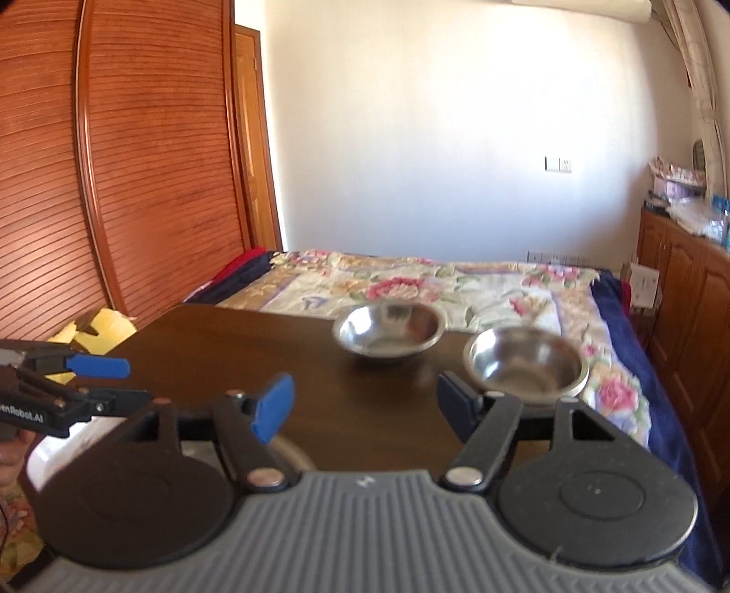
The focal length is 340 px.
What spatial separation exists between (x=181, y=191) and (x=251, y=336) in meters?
0.900

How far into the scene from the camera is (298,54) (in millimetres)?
1926

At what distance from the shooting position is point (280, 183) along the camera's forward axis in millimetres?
2410

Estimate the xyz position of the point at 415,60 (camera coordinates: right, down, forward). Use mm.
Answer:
(310, -1488, 1715)

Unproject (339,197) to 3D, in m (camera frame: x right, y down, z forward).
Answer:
(-0.189, -0.709, 2.293)

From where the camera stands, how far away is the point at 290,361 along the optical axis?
0.419 meters

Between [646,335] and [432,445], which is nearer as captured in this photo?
[432,445]

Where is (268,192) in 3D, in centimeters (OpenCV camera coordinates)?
(-72.4, -78.6, 234.2)

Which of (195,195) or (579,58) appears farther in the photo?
(579,58)

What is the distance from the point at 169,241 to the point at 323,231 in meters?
1.468

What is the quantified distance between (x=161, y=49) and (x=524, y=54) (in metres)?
1.893

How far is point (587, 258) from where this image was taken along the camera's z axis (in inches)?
71.43

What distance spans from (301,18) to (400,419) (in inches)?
104.77

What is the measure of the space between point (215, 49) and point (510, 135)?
1.653m

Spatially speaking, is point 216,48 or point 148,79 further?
point 216,48

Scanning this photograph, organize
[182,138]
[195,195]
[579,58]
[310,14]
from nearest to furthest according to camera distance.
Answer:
[182,138]
[195,195]
[579,58]
[310,14]

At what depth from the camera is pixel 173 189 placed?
3.394 feet

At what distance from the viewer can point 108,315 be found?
0.733 metres

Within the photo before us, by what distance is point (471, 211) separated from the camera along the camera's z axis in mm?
2002

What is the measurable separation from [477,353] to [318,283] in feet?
3.472

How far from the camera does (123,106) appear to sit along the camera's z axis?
0.748 metres

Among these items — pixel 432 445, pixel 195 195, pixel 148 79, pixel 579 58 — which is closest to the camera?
pixel 432 445

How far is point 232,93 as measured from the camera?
1.185 metres
